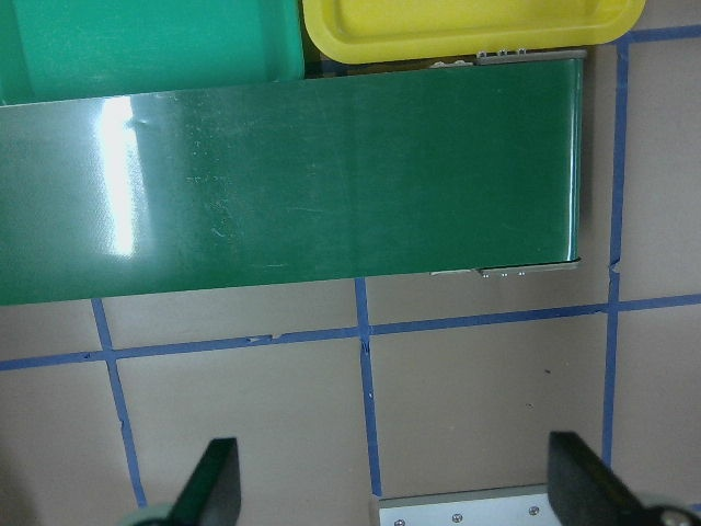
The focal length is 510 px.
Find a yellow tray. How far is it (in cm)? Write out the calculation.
Pixel: (356, 32)
Edge pixels: (308, 31), (625, 31)
Size in the image = 625 - 308 = 317 px
True size ~ 24.7 cm
Distance = focal length * true size / size in the image = 510 * 24.7 / 317 = 39.7 cm
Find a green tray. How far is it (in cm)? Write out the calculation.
Pixel: (427, 170)
Edge pixels: (283, 82), (298, 280)
Size in the image = sqrt((298 - 283)**2 + (280 - 82)**2) = 199 px
True size ~ 14.7 cm
Distance = focal length * true size / size in the image = 510 * 14.7 / 199 = 37.7 cm
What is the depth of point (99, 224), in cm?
38.6
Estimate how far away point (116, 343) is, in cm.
48.6
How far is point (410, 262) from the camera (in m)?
0.398
